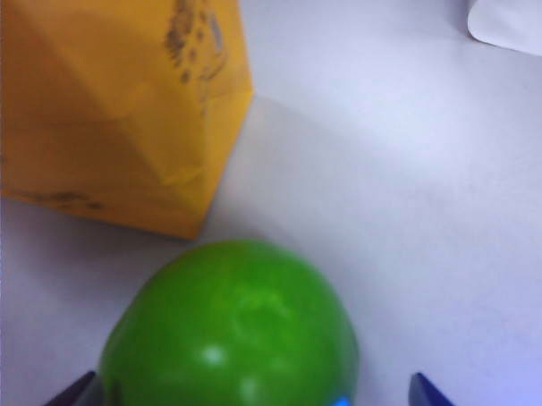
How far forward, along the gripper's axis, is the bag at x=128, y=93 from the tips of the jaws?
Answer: 0.047m
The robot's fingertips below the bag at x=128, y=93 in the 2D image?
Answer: yes
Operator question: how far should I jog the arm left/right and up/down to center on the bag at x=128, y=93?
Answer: left 0.036m, up 0.055m
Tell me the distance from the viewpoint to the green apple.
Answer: 0.105m
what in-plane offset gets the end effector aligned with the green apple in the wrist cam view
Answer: left 0.006m, up 0.001m
